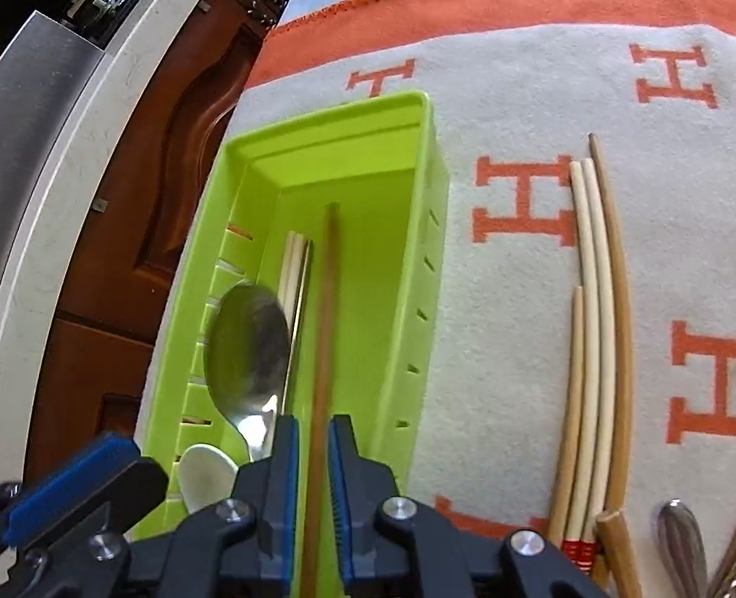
Query: Depth to point <120, 378>, please. Answer in a sentence.
Result: Its depth is about 0.307m.
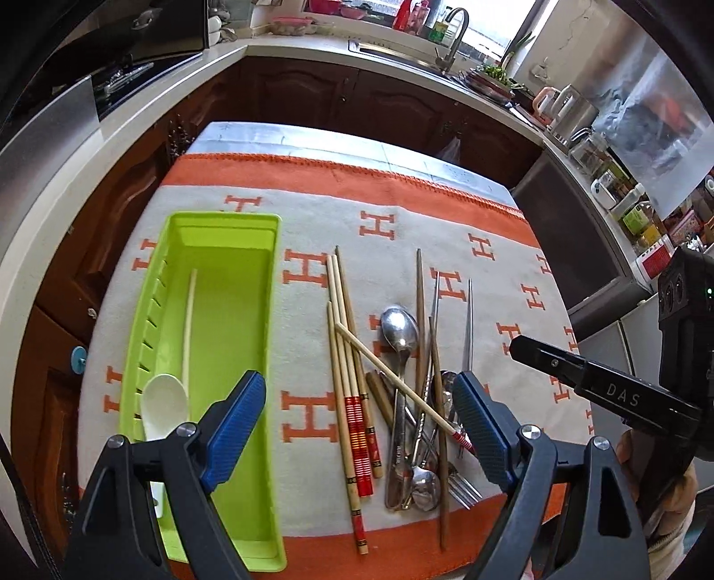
Query: Depth to point <395, 515>, please. Answer in a sentence.
Result: Its depth is about 0.186m.
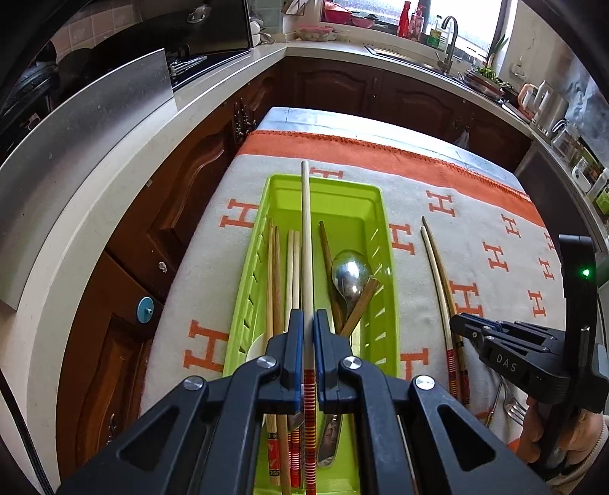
Query: Depth to point <335, 78>, please. Answer in a sentence.
Result: Its depth is about 0.639m.
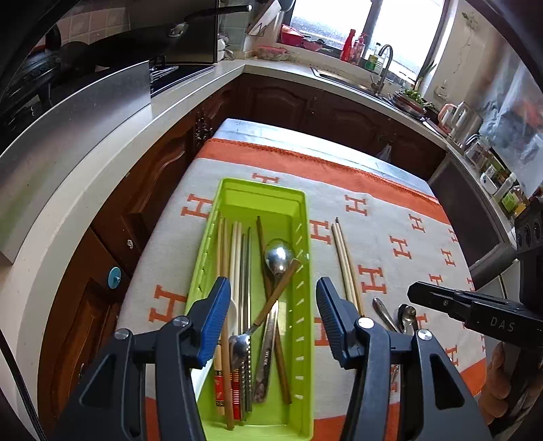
Query: Depth to point <333, 313>, please. Answer in a sentence.
Result: Its depth is about 0.087m.
